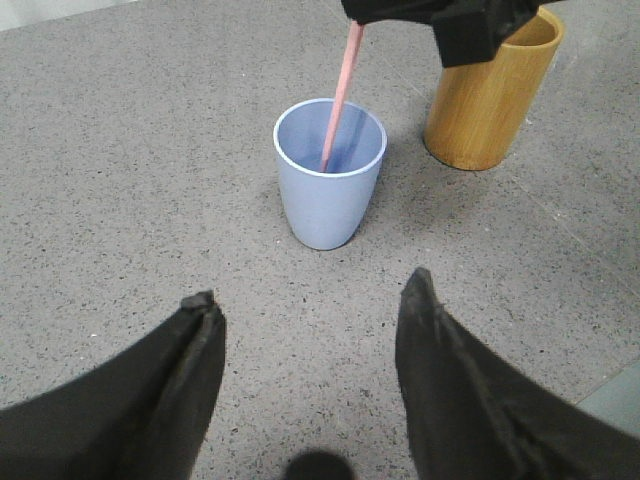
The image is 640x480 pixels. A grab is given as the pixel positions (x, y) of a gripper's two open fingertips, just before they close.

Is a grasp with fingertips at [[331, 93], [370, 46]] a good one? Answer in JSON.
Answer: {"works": true}

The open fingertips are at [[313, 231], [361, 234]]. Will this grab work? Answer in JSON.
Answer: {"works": false, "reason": "misses"}

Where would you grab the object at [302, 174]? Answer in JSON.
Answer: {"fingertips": [[323, 66], [377, 70]]}

